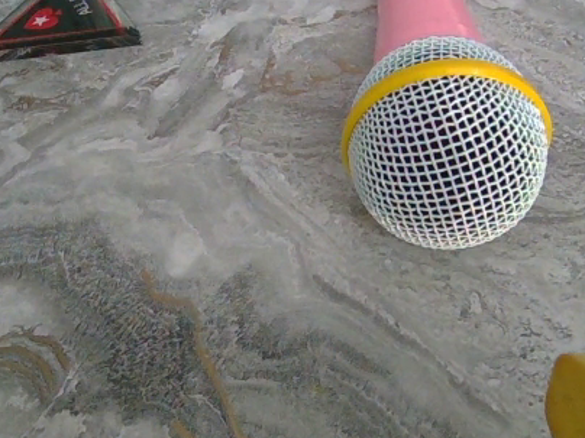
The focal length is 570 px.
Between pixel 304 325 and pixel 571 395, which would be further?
pixel 304 325

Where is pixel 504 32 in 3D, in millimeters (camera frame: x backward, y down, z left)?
(-214, -70, -79)

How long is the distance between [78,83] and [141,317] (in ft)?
0.353

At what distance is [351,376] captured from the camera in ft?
0.489

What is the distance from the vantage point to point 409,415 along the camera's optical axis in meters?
0.143

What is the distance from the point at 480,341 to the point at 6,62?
0.209 m

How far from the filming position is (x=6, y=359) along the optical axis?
15.7 cm

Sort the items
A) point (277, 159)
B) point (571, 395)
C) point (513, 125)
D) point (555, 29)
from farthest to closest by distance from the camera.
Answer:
point (555, 29), point (277, 159), point (513, 125), point (571, 395)

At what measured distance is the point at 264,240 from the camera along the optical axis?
0.172 m

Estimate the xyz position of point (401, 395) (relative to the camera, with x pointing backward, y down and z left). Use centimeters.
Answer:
(-14.6, 4.3, -2.7)

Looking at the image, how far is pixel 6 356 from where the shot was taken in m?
0.157

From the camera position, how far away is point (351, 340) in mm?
154

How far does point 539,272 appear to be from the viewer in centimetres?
16.1

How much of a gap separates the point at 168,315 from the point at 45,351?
3.6cm

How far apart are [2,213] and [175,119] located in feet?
0.222

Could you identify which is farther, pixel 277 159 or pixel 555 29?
pixel 555 29

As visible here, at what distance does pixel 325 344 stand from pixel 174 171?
7.7cm

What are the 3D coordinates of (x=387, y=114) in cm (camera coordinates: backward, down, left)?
(-13.9, -2.6, -2.3)

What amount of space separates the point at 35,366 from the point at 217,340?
0.051m

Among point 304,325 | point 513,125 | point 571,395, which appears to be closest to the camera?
point 571,395

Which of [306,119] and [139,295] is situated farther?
[306,119]

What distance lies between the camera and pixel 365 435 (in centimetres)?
14.1

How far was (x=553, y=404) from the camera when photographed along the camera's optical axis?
0.098m
